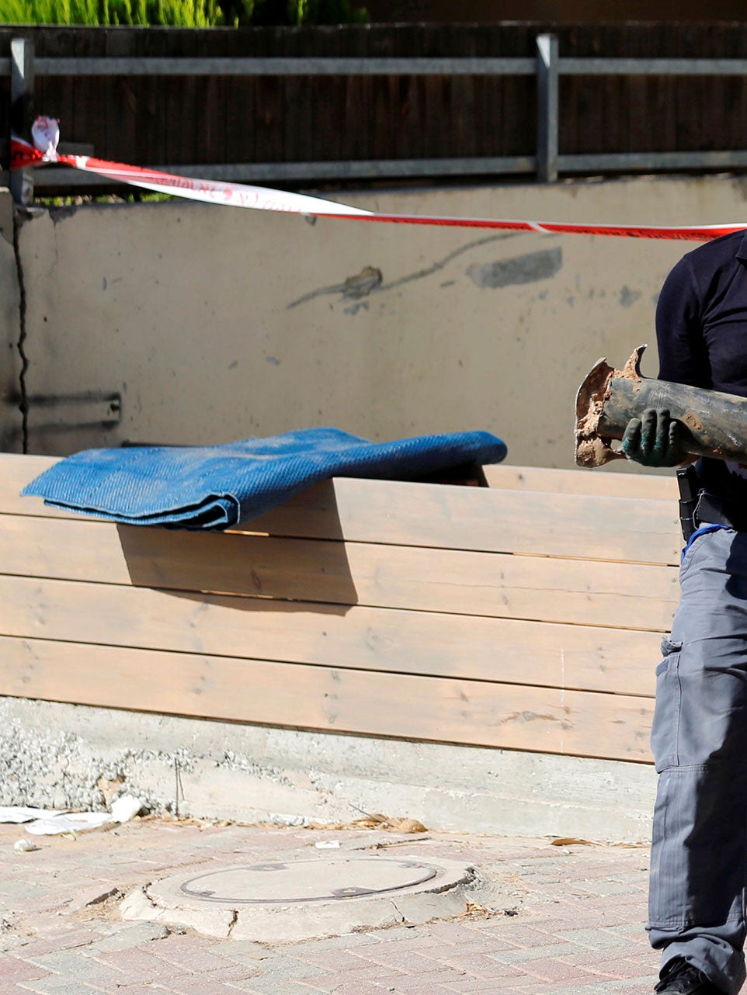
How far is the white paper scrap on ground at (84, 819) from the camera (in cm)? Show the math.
Edges: (26, 830), (143, 806)
True span ≈ 34.9 cm
Span in the image = √((143 - 26)² + (830 - 806)²) = 119 px
Focal length ≈ 4490 px
Distance from the camera = focal length × true span / span in the image = 4490 × 34.9 / 119 = 1316.8 cm
